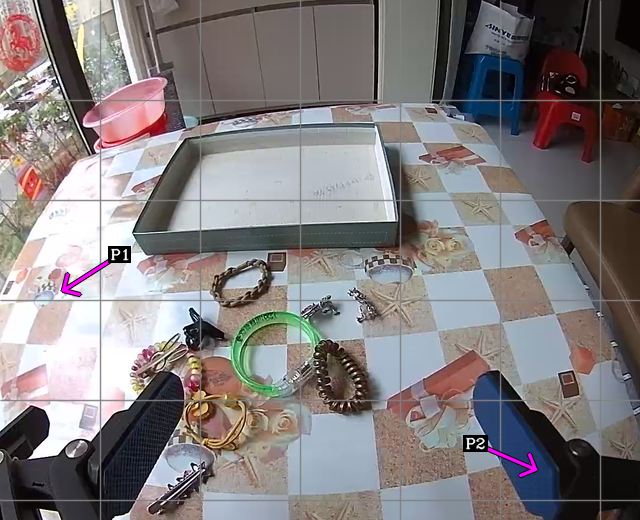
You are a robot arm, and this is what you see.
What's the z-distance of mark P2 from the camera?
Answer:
0.059 metres
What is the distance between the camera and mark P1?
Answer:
0.344 metres
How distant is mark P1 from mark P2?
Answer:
0.472 metres
